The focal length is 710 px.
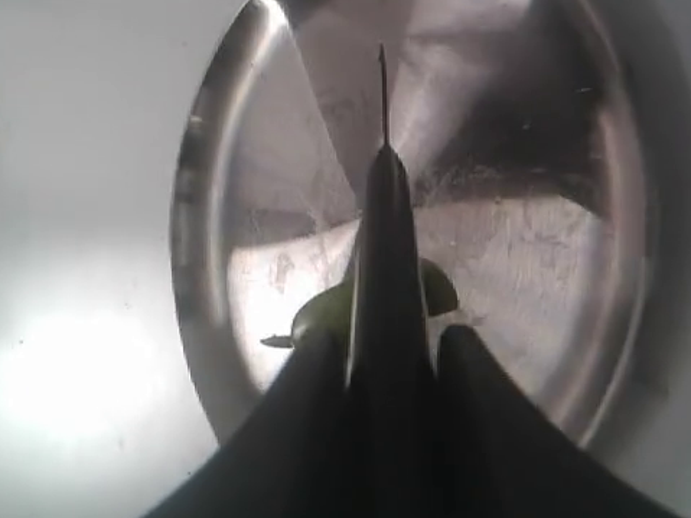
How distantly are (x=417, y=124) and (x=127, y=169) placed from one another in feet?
0.801

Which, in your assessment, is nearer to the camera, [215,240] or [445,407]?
[445,407]

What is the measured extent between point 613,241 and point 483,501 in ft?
0.571

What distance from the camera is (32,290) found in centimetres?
54.5

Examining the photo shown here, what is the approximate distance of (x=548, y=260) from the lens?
242mm

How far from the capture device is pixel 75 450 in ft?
1.559

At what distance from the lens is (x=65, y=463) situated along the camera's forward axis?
483 mm

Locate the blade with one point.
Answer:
(385, 175)

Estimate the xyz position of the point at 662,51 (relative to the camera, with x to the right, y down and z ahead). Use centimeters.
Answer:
(10.2, -6.7, 22.2)

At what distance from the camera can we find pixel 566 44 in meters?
0.243

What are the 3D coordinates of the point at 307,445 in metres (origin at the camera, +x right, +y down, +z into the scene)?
(-0.004, 0.021, 0.084)

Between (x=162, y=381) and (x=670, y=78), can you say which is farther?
(x=162, y=381)

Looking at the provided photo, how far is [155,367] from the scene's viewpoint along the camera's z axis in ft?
1.374

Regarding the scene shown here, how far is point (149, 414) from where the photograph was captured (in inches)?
16.46

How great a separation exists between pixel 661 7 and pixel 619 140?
0.148 feet

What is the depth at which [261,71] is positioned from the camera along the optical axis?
1.197 ft

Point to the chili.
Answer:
(323, 309)

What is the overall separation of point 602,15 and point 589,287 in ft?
0.308

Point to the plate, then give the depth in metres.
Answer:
[520, 62], 0.256 metres

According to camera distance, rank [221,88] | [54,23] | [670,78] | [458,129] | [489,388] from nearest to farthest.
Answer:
[489,388], [670,78], [458,129], [221,88], [54,23]
